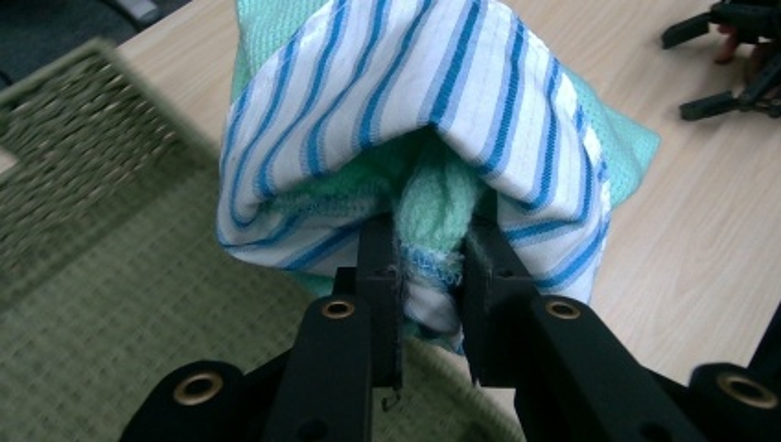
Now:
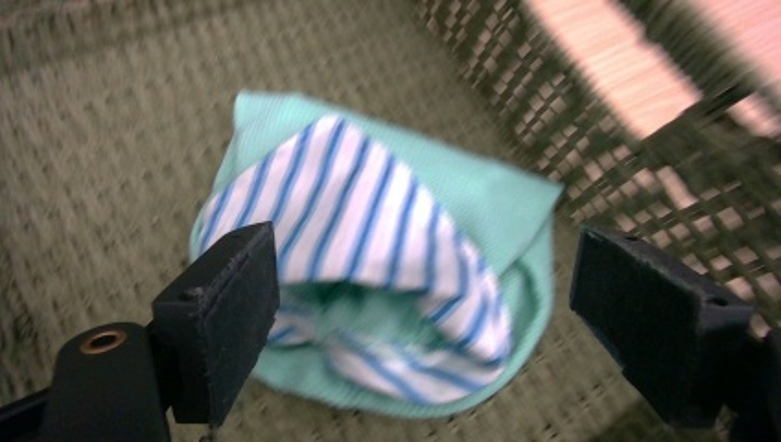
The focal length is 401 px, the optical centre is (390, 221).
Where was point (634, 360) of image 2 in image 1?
on the gripper
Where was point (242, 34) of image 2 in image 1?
[107, 262]
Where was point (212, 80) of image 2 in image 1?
[93, 309]
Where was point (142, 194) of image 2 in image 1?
[61, 421]
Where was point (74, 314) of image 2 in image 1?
out of view
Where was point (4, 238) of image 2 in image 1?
out of view
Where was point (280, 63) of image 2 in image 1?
[142, 277]
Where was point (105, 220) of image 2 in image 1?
out of view
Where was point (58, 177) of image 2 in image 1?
out of view
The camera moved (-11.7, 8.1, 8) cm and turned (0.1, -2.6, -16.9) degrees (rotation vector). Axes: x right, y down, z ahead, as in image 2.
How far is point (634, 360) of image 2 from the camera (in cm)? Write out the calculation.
In image 1: it moves with the camera, so can't triangulate
Depth by eye ≈ 7.8 cm
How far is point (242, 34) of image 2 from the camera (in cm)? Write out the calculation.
In image 1: (107, 262)
Lens distortion: small
With the camera's turn undone = (107, 262) rotated by (-0.1, 2.6, 16.9) degrees = (133, 183)
Shift in y = 183 - 34 = 149 px
Pixels from centre = 183 - 221 = -38 px
Depth = (focal length * move down - pixels from centre * move ahead) / shift = (401 * 8.1 - (-38) * 8) / 149 = (3248.1 - (-304)) / 149 = 3552.1 / 149 = 23.8 cm
